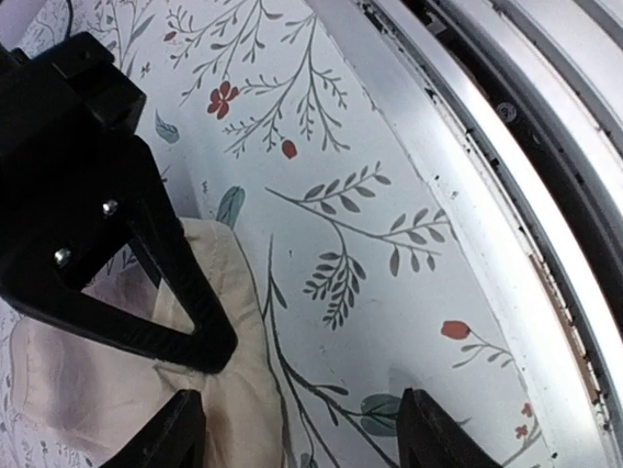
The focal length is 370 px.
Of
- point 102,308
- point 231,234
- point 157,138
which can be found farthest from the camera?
point 157,138

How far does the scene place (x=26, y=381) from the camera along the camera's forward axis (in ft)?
0.560

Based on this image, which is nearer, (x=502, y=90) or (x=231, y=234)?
(x=502, y=90)

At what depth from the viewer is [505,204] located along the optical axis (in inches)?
4.28

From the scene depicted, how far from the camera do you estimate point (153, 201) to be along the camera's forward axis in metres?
0.111

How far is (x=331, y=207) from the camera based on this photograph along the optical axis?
12.8 centimetres

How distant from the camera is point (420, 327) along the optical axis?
10.8 cm

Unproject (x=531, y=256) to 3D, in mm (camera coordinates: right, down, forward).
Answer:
(68, 7, 102)

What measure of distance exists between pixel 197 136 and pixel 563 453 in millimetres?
188

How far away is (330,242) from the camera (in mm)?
126

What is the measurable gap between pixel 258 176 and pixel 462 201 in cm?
7.7

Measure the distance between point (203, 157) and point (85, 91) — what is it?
79 mm

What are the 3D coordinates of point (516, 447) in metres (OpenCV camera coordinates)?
(0.061, 0.064, 0.088)

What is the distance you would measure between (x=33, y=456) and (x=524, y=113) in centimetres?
39.3

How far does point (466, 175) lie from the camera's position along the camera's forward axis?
0.111 m

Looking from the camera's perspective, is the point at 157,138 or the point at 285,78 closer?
the point at 285,78

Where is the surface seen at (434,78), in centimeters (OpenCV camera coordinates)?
(4.5, -5.6, 12.2)

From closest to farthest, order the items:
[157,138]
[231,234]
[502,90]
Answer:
[502,90]
[231,234]
[157,138]

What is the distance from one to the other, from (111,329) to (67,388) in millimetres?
102

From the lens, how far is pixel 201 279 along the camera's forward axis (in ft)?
0.390

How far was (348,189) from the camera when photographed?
0.126 m

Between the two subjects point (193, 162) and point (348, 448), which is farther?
point (193, 162)

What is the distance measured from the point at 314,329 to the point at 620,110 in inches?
4.94
